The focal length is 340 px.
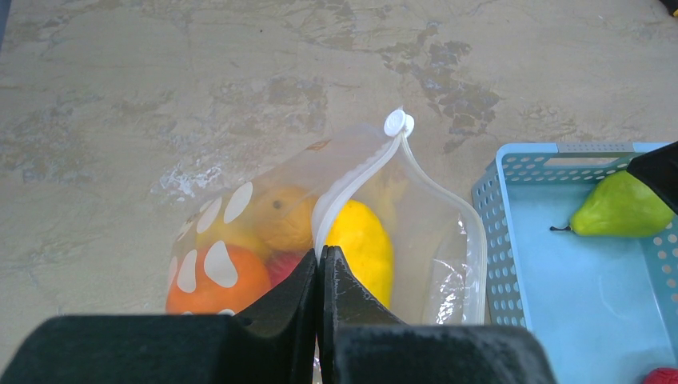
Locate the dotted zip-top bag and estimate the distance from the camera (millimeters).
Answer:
(264, 232), 279 millimeters

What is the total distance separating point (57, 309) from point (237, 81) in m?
0.31

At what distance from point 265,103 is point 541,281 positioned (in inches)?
14.91

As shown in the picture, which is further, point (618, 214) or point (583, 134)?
point (583, 134)

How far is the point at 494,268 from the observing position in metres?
0.35

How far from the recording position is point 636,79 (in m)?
0.47

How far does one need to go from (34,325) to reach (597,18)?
801mm

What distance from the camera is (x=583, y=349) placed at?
1.159 feet

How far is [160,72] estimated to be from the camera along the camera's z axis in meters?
0.43

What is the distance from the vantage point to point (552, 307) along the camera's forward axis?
36.5 cm

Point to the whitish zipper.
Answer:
[352, 188]

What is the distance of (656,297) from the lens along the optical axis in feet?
1.23

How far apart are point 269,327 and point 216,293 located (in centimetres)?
19.1

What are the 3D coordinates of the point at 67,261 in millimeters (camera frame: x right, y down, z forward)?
(-285, 68, 350)

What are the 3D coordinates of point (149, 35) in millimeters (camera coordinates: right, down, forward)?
(-254, -208, 444)

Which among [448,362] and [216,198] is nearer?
[448,362]

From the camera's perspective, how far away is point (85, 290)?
34.2 centimetres

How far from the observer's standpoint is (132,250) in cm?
35.7

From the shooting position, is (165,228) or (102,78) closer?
(165,228)
